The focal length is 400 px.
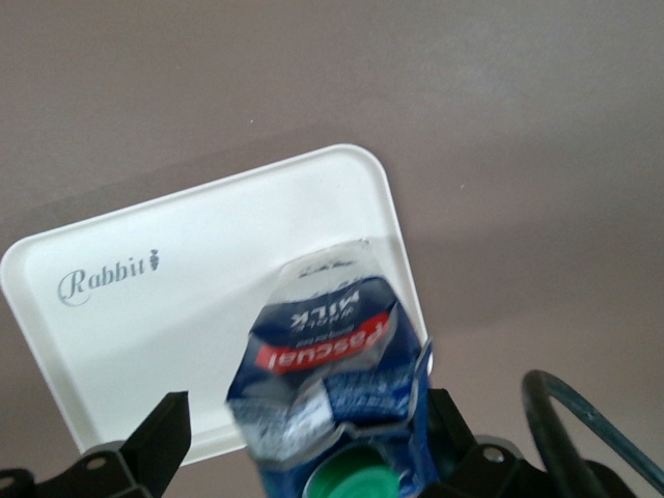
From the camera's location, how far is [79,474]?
9.9 cm

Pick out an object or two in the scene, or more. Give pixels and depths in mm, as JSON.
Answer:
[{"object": "carton", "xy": [335, 399], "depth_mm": 132}]

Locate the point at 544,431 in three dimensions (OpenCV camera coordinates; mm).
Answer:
(55, 47, 104)

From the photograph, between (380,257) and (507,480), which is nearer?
(507,480)

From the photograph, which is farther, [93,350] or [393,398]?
[93,350]

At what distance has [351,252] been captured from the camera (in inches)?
11.82

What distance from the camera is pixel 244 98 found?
294 mm

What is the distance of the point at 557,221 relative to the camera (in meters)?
0.330

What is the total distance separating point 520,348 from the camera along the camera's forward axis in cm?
35.0

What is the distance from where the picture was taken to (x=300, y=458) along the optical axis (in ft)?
0.429

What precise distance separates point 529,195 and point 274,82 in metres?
0.219

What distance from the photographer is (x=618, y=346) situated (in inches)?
14.05

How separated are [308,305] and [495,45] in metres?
0.246

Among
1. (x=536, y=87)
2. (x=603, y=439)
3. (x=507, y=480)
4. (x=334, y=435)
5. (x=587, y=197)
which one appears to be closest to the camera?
(x=507, y=480)

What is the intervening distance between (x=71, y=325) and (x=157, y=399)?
90 mm

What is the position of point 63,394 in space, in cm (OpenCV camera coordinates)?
(-21.8, 11.6, 32.0)

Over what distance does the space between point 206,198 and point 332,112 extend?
114 millimetres

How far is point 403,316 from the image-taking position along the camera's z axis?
0.176 metres
